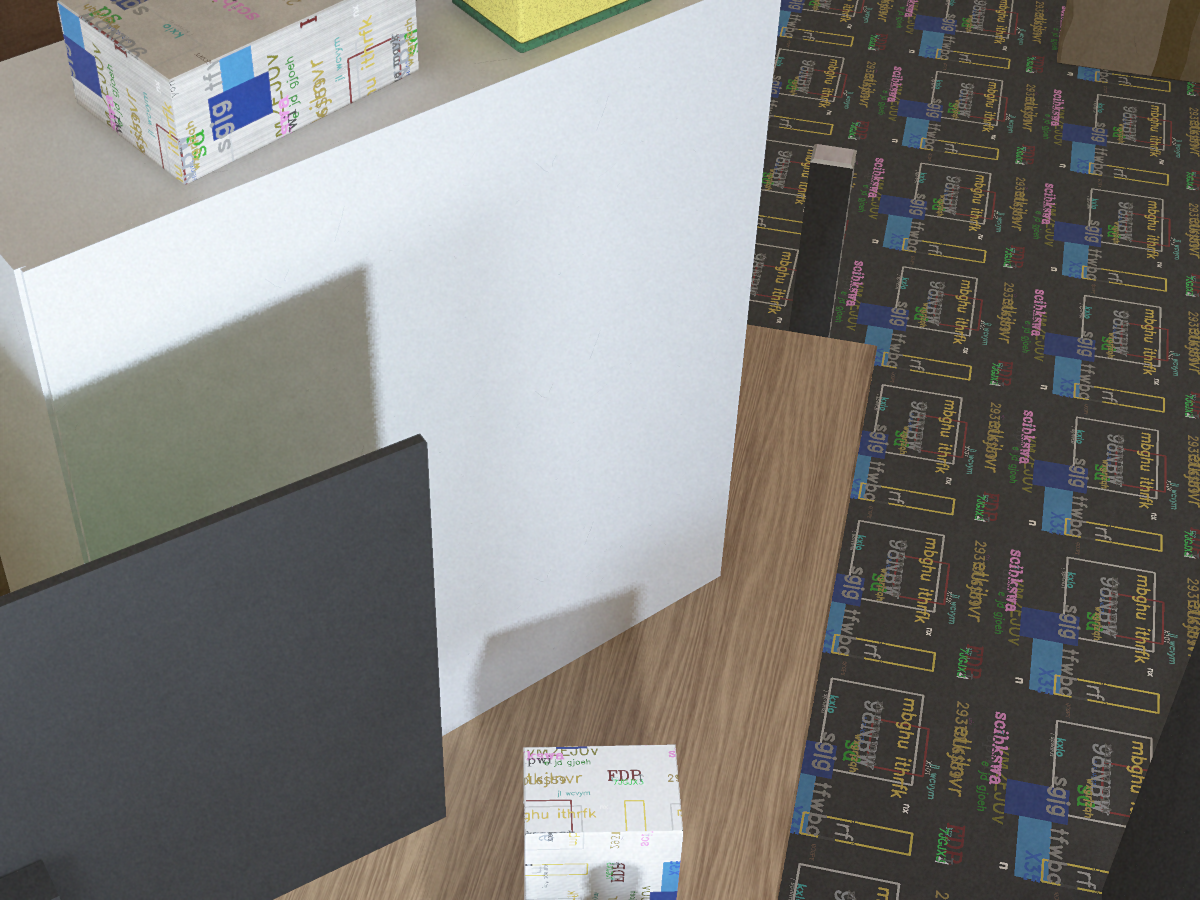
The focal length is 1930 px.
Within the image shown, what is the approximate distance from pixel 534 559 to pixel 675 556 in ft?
0.516

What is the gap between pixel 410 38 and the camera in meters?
1.046

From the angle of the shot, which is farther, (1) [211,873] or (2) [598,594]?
(2) [598,594]

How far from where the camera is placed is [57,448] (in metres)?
1.018

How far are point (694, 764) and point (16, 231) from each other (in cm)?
66.4

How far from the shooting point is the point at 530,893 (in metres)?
1.204

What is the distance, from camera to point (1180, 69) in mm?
3422

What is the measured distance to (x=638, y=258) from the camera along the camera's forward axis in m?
1.229

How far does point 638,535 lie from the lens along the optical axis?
1422mm

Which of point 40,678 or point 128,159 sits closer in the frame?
point 40,678

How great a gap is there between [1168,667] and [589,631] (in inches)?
49.83

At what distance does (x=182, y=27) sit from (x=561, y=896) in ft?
1.891

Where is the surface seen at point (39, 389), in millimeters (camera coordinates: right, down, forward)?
(-288, -31, 993)

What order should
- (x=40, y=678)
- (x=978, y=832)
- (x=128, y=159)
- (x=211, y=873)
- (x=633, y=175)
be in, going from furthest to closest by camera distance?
(x=978, y=832) > (x=633, y=175) > (x=211, y=873) > (x=128, y=159) > (x=40, y=678)

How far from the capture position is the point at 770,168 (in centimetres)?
322.1

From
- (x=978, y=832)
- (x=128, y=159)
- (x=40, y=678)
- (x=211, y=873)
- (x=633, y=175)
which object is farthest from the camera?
(x=978, y=832)

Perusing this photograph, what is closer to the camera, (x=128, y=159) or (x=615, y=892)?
(x=128, y=159)

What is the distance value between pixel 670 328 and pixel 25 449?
0.435m

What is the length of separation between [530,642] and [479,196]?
1.391 feet

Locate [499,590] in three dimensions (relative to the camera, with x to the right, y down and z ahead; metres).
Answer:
(-0.070, 0.098, 1.350)

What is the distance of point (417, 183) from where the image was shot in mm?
1065

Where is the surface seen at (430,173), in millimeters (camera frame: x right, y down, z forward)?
(-94, -153, 1067)

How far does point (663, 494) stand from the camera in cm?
141.1
